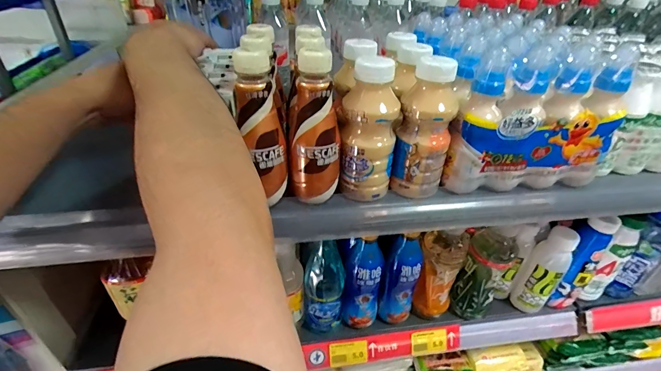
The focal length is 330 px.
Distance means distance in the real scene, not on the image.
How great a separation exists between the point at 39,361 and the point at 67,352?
0.03 metres

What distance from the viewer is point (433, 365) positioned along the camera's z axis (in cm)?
64.6

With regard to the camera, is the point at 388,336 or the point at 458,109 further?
the point at 388,336

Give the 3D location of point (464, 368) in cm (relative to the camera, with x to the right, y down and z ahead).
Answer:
(26.4, 36.3, 64.5)

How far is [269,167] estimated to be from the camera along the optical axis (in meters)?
0.34

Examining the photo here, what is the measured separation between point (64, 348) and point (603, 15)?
4.087 ft

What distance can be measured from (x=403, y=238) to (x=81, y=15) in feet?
2.76

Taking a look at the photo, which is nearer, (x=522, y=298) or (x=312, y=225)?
(x=312, y=225)

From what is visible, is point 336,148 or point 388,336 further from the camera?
point 388,336

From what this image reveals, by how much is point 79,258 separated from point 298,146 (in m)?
0.25

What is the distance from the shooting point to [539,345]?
30.03 inches

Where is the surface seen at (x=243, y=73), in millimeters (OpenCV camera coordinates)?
(-77, -100, 292)

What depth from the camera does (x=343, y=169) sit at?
375 mm

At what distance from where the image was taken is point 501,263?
0.51 meters

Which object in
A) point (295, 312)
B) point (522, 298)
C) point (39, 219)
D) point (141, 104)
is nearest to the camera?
point (141, 104)

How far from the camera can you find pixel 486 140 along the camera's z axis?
36.3 centimetres

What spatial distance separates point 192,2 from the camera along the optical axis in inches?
25.78

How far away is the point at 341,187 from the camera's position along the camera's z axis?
15.21 inches

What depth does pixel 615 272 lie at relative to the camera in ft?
1.91

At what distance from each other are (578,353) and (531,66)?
2.365 ft

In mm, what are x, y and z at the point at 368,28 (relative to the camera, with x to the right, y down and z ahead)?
(75, -312, 651)

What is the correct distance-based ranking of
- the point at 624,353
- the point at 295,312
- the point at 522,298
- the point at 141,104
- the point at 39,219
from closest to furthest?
the point at 141,104 → the point at 39,219 → the point at 295,312 → the point at 522,298 → the point at 624,353

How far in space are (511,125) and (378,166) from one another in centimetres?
14.9
